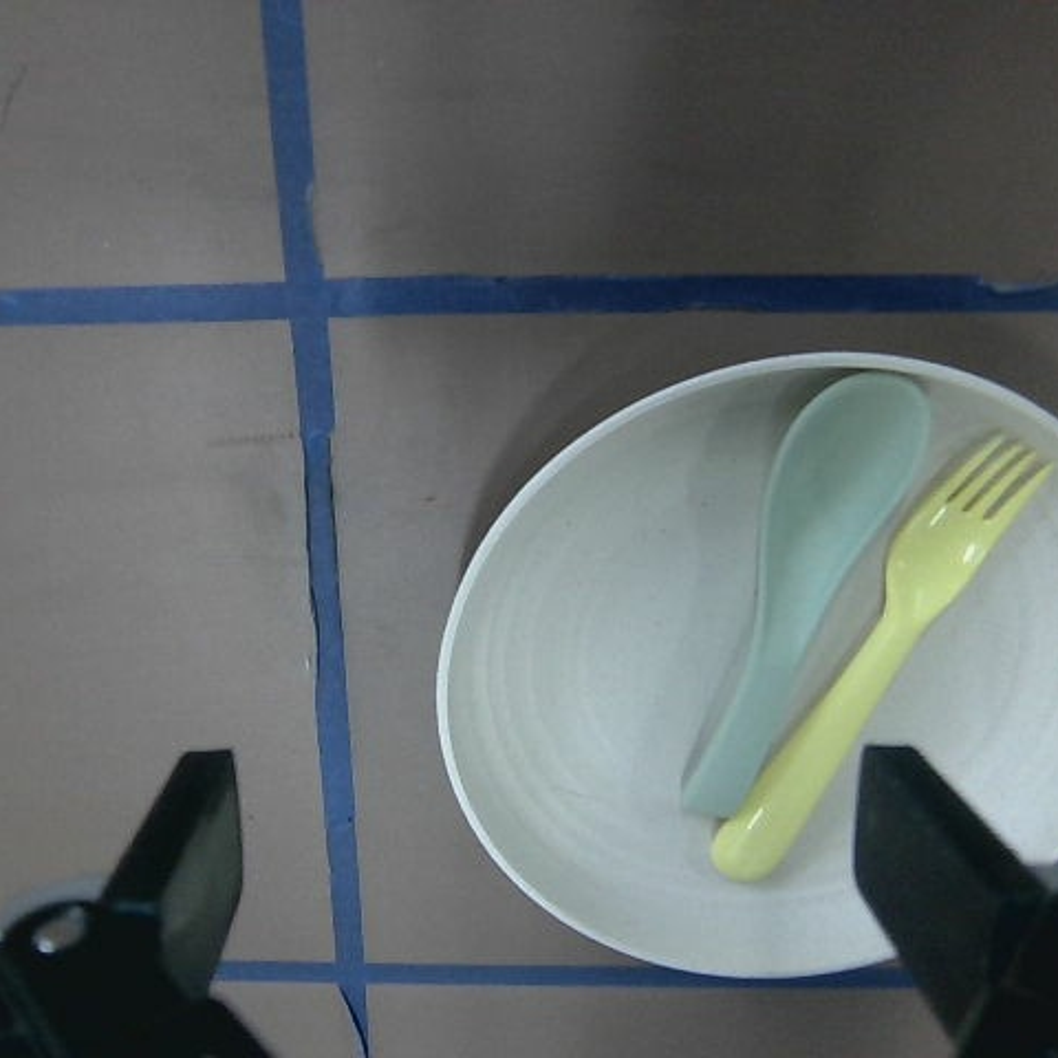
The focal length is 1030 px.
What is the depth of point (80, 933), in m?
0.098
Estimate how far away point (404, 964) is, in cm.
35.9
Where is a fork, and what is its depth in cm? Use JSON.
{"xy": [935, 552], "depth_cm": 28.1}
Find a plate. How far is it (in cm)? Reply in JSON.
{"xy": [594, 644], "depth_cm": 30.3}
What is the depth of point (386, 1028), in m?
0.371
